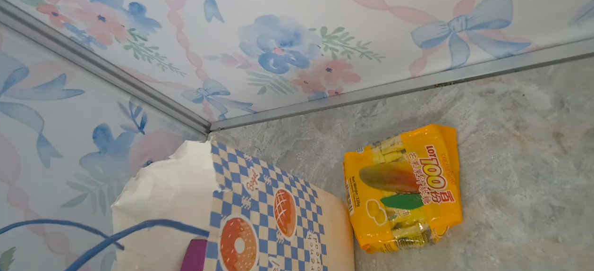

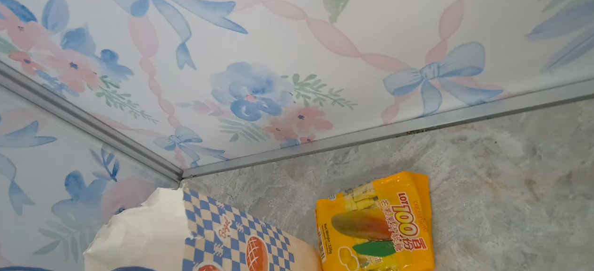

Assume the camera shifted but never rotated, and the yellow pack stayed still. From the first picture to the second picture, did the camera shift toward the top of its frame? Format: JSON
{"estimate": "yes"}
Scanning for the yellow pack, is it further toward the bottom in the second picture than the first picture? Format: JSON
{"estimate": "yes"}
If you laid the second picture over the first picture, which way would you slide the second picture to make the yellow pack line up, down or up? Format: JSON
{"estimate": "up"}
